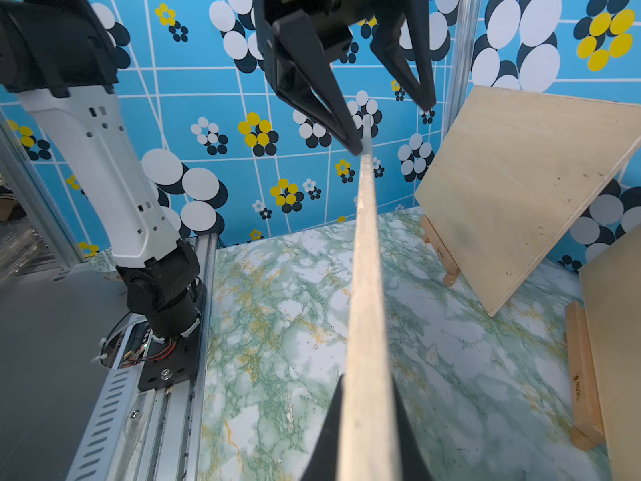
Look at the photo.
From the camera's viewpoint, the closer of the surface at (x=84, y=45) and the surface at (x=472, y=256) is the surface at (x=84, y=45).
From the viewpoint of this photo, the surface at (x=472, y=33) is 64 cm away.
In this image, the depth of the surface at (x=310, y=114) is roughly 20 cm.
The camera is separated from the surface at (x=561, y=416) by 31 cm.
Comparing how far the surface at (x=285, y=59) and the surface at (x=430, y=358) are from the camera, the nearer is the surface at (x=285, y=59).
In the real scene, the surface at (x=472, y=33) and the surface at (x=285, y=59) are separated by 75 cm, point to point.
